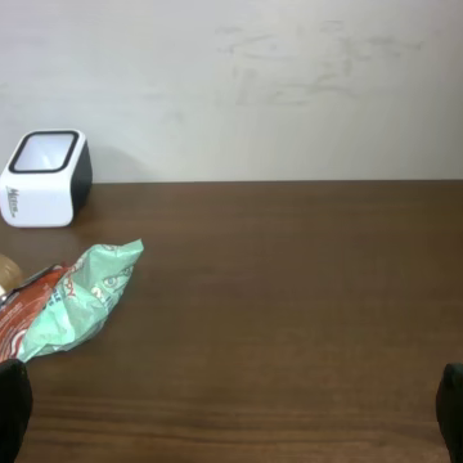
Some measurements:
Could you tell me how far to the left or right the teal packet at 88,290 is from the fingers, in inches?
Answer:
Left: 4.5 in.
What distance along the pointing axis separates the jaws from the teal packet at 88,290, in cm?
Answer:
Approx. 20.6 cm.
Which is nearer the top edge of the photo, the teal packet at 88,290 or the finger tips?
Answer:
The teal packet at 88,290.
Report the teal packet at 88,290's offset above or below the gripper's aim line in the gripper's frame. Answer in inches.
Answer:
Down: 4.3 in.
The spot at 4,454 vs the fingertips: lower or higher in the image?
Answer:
Lower.
